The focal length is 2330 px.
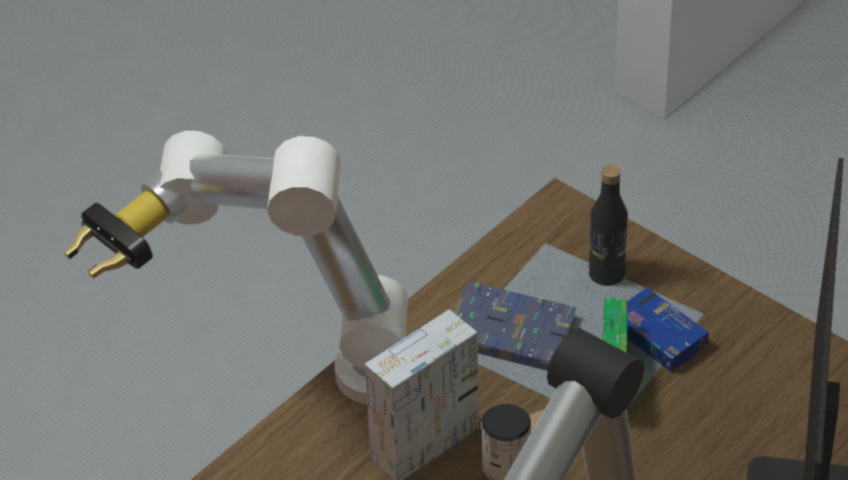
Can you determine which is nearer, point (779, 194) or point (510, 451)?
point (510, 451)

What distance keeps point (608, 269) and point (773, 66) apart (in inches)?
61.86

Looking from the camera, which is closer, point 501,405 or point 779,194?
point 501,405

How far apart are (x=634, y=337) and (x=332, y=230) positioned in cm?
57.9

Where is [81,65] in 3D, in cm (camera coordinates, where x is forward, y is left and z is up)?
(530.1, 78.0, 39.7)

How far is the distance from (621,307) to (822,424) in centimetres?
72.0

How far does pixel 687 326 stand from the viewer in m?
3.720

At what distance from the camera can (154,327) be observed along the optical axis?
185.20 inches

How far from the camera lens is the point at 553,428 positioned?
298.3 cm

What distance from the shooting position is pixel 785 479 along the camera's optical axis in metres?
3.520

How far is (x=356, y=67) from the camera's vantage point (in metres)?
5.272

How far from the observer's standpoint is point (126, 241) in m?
3.542

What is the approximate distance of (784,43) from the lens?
5.295m

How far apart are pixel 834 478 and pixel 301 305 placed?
1.515m

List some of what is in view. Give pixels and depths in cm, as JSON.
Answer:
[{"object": "book", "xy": [515, 324], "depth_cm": 374.7}, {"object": "box", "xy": [663, 330], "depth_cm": 371.5}]

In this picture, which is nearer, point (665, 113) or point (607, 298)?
point (607, 298)

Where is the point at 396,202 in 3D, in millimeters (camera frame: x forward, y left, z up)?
(4950, 58, 80)

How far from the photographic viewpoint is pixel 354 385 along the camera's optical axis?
11.959 feet
